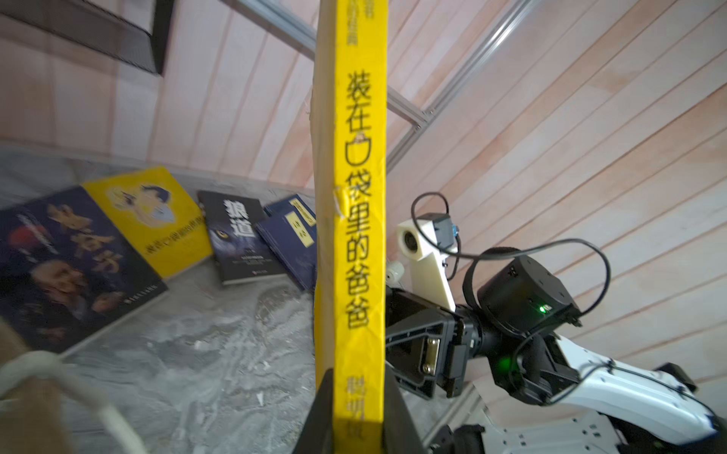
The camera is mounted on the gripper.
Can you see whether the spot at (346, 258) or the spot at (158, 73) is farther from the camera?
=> The spot at (158, 73)
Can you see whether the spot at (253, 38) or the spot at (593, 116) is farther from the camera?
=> The spot at (593, 116)
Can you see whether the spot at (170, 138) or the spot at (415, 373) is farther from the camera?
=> The spot at (170, 138)
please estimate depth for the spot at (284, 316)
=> 52.5 centimeters
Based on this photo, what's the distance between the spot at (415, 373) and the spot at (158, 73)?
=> 57.8 centimeters
